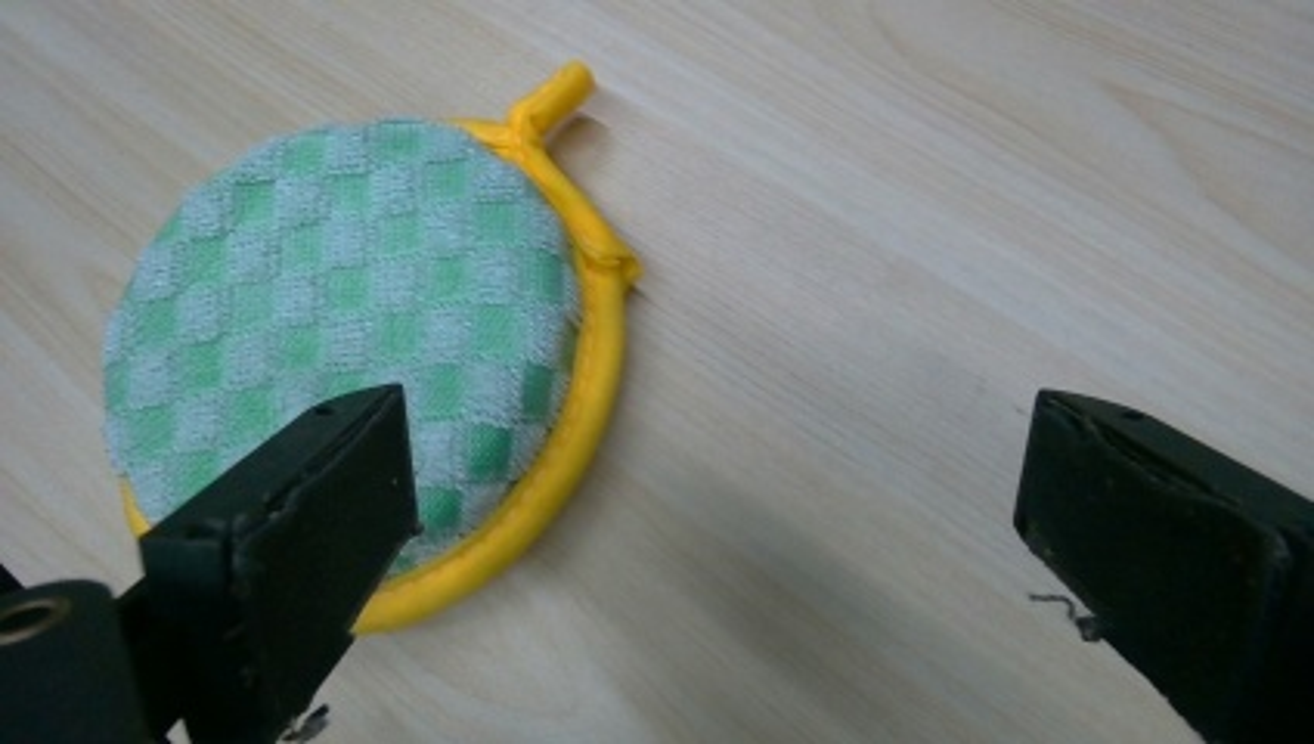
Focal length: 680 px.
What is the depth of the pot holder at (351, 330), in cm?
14.1
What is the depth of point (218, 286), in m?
0.145
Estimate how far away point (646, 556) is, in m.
0.150
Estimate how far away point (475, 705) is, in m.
0.144
